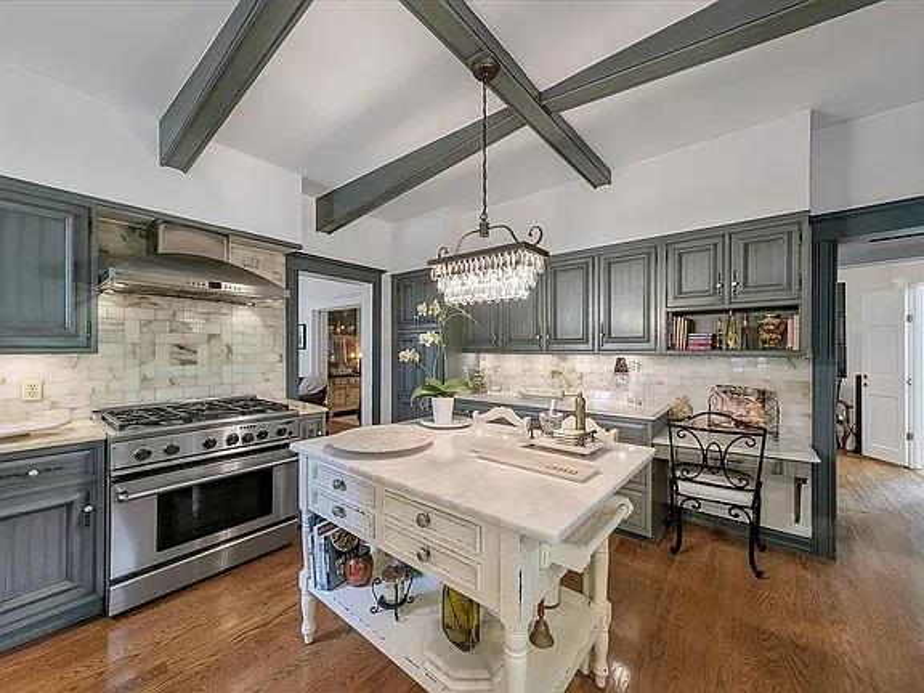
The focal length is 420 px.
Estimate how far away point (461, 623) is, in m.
1.583
